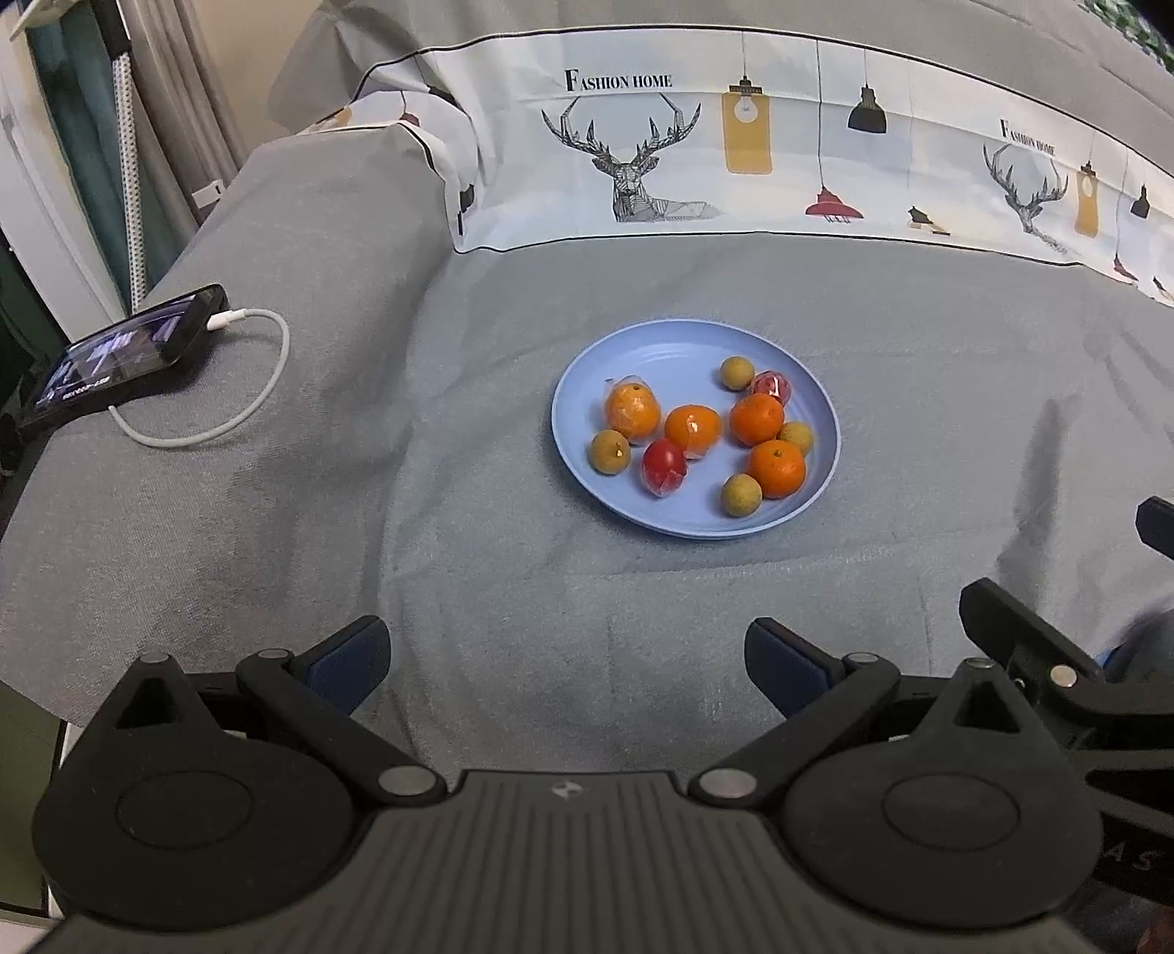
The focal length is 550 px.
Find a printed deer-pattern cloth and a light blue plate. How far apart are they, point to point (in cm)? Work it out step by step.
Printed deer-pattern cloth: at (734, 147), depth ≈ 55.4 cm
Light blue plate: at (588, 382), depth ≈ 39.3 cm
Difference in the image plane ≈ 39.0 cm
Depth difference = 55.4 - 39.3 = 16.1 cm
Straight-line distance = sqrt(difference in the image plane^2 + depth difference^2) = sqrt(39.0^2 + 16.1^2) = 42.2 cm
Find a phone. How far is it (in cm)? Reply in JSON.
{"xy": [118, 353], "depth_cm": 22.1}
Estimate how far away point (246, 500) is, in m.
0.22
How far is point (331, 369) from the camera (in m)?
0.28
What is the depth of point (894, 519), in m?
0.32
